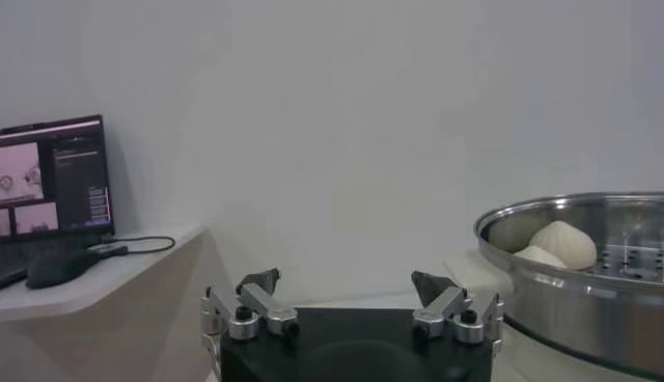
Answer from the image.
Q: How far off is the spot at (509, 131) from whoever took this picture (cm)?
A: about 66.5 centimetres
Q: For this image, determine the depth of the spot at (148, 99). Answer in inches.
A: about 28.4 inches
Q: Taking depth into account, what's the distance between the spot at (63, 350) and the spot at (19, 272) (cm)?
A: about 49.9 centimetres
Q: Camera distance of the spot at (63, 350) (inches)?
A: about 33.6 inches
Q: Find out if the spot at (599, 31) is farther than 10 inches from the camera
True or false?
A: true
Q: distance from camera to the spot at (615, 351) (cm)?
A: about 25.5 centimetres
